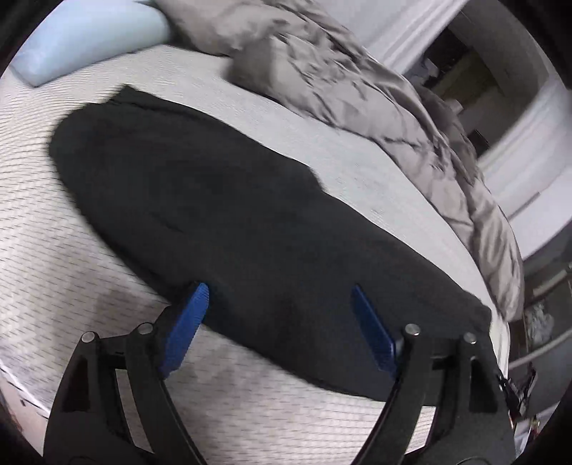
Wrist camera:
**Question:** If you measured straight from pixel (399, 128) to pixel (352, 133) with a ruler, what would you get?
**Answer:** 18.4 centimetres

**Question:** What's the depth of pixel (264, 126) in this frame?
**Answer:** 36.6 centimetres

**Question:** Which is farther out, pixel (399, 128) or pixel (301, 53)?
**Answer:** pixel (399, 128)

